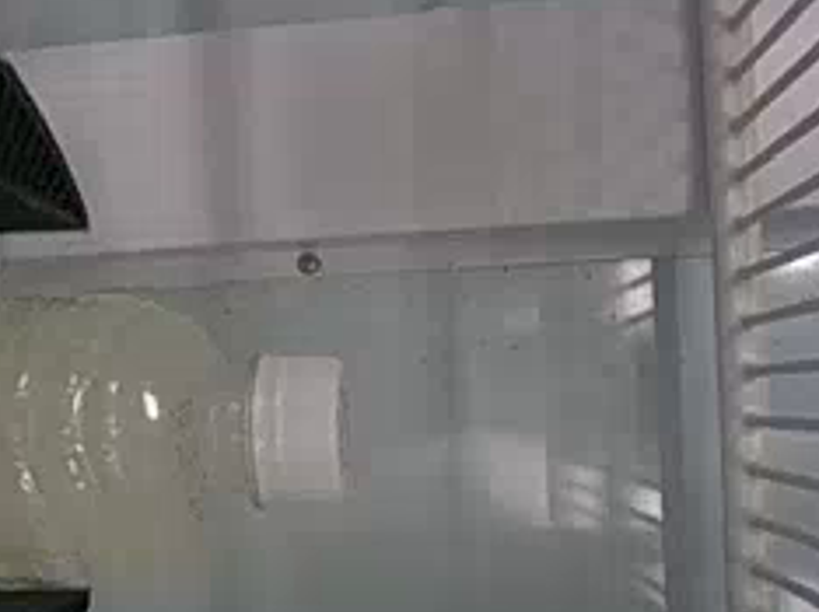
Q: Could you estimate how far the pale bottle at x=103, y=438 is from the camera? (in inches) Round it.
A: 6
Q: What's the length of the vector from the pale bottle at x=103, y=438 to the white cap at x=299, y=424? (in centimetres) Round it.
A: 4
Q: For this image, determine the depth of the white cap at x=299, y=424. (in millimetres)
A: 145
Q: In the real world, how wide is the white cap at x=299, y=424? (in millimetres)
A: 17
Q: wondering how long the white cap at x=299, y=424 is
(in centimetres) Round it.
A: 3
